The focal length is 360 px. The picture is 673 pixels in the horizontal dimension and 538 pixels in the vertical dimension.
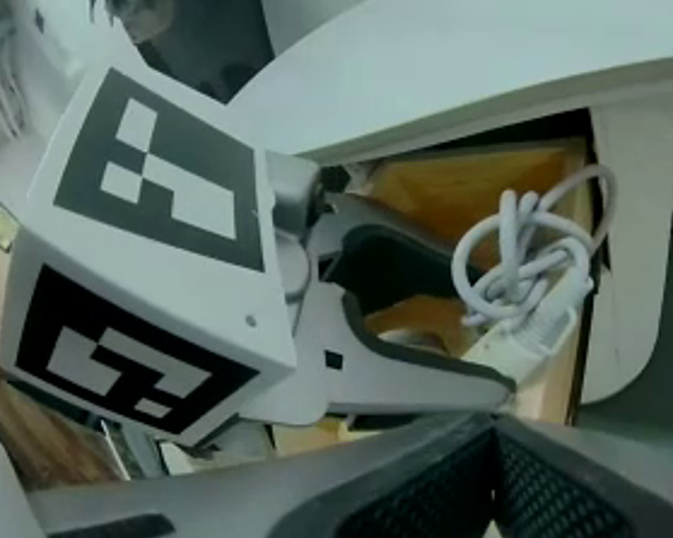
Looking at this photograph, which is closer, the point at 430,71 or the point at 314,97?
the point at 430,71

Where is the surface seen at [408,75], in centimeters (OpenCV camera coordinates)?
(3.2, -10.1, 17.7)

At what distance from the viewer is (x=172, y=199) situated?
9.1cm

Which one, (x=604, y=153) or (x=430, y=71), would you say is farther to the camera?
(x=604, y=153)

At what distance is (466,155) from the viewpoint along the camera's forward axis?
1.030 feet

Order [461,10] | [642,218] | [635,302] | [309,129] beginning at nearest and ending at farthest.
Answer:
[309,129] → [461,10] → [642,218] → [635,302]

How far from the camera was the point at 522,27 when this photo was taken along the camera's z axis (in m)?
0.15

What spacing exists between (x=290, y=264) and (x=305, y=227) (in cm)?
1.4

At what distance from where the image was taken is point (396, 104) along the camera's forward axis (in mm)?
159

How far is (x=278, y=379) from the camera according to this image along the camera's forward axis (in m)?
0.09

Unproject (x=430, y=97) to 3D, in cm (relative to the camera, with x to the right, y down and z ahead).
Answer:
(3.6, -7.4, 14.5)

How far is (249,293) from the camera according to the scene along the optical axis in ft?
0.30

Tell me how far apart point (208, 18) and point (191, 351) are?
963 millimetres

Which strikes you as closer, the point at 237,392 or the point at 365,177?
the point at 237,392

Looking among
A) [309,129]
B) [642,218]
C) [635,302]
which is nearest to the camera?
[309,129]

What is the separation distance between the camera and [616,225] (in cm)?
25.7

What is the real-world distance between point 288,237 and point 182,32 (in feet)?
3.29

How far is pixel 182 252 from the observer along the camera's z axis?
0.09 m

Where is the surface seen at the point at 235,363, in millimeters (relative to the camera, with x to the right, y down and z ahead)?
(-22, 20, 84)

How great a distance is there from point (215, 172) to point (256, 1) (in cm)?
83.1

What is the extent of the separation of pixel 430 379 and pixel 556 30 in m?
0.17

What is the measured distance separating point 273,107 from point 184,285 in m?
0.24

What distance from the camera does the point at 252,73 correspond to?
0.85 m
